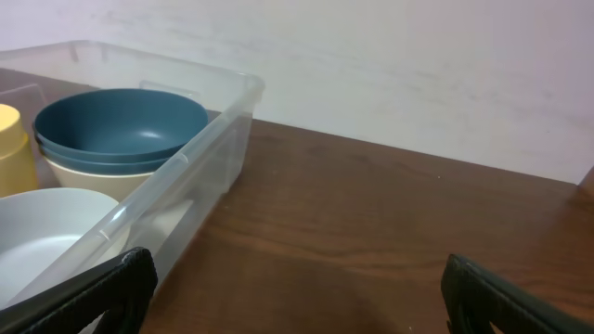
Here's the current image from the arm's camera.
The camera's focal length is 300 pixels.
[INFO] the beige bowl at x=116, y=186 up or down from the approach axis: down
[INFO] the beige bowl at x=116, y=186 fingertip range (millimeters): 242
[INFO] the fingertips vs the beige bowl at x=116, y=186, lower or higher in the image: lower
